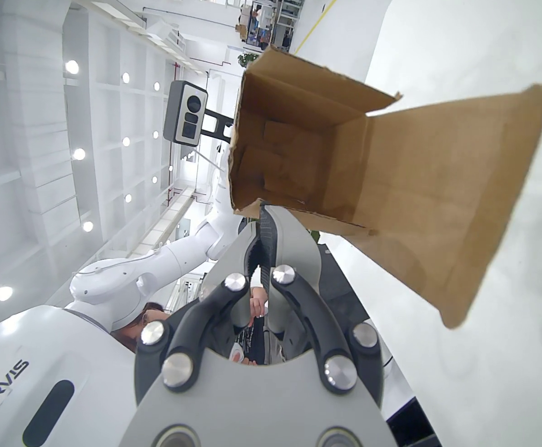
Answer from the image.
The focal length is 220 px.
Operator: What's the z-distance of pixel (408,393) from the camera, in centimetres?
Robot: 53.6 cm
Operator: What's the z-distance of pixel (465,402) from the camera, in centimetres?
Robot: 21.3 cm
Operator: What's the z-distance of pixel (111,415) from the camera, in centimetres?
Robot: 23.2 cm
Operator: What's the z-distance of pixel (93,57) from the camera, in centimetres?
Robot: 368.4 cm
Operator: What's the z-distance of pixel (486,350) from the camera, in centimetres?
Robot: 20.4 cm
Operator: What's the z-distance of pixel (56,267) from the camera, in centimetres?
Robot: 387.7 cm
Operator: camera to pixel (121,86) distance pls
(in centimetres)
Robot: 447.0 cm
Operator: From pixel (111,415), how far is pixel (486,350), in centimetres?
Robot: 42.4 cm
